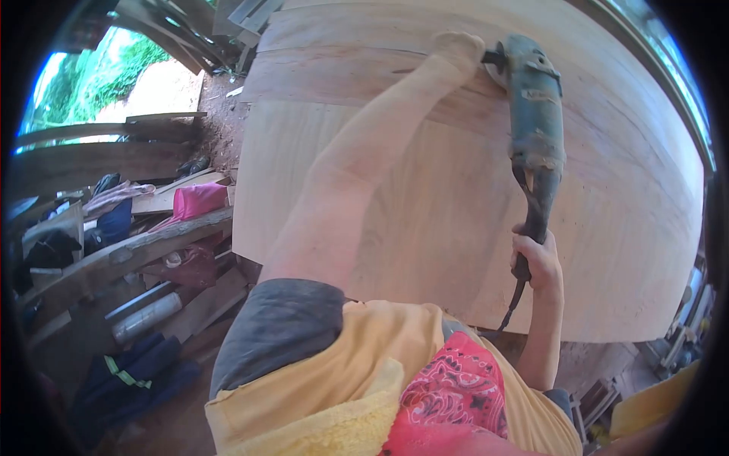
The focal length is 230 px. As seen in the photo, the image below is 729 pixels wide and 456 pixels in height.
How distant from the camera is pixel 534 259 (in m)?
0.295

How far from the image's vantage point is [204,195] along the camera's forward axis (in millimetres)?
964

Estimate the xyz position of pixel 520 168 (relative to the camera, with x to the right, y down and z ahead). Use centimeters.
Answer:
(25.0, -9.8, 30.9)

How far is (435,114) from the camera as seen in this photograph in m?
0.409

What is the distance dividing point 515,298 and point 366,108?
0.411 m

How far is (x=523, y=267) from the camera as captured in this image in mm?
341

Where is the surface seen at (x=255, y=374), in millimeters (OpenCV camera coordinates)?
(-77, 102, 126)

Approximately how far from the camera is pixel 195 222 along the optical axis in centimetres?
89.2

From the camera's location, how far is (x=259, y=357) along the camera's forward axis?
0.135m

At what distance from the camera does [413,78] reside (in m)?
0.271

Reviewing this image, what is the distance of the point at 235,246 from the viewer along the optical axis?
56.8 centimetres

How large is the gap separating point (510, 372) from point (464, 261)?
26.5 centimetres

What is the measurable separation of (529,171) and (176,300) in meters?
1.655

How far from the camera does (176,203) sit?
85.4 cm

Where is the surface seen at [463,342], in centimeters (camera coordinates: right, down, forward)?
(9.4, 11.0, 19.3)
